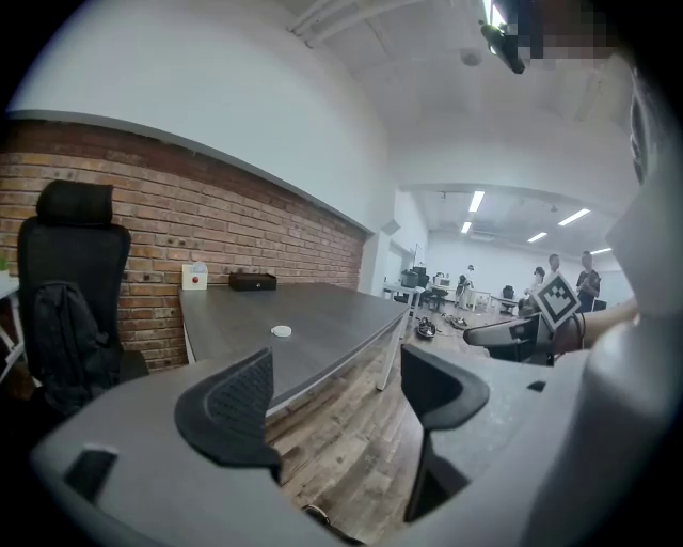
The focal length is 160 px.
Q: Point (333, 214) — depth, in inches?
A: 59.6 in
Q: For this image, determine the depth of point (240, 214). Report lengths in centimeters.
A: 83.0 cm
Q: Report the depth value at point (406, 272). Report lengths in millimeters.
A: 2361 mm
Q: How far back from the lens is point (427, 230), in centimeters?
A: 522.5 cm
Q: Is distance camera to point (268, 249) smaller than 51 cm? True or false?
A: false
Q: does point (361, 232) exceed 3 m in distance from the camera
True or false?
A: false
